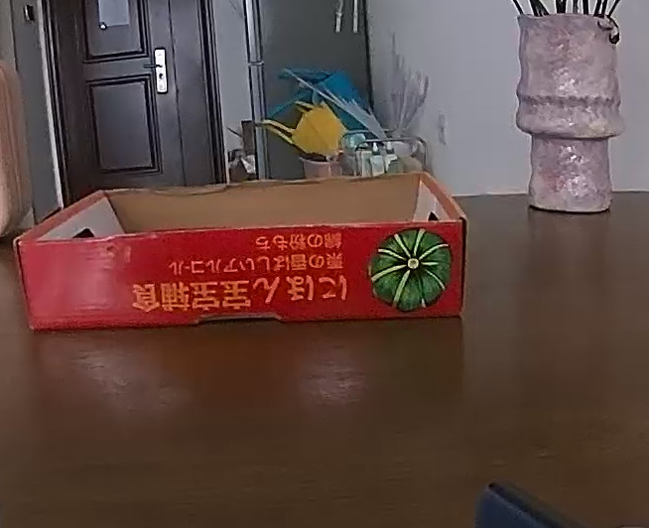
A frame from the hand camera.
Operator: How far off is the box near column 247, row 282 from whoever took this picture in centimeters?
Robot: approx. 51.3 cm
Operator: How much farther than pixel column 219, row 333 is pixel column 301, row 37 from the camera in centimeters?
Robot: approx. 280.5 cm
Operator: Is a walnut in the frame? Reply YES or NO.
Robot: NO
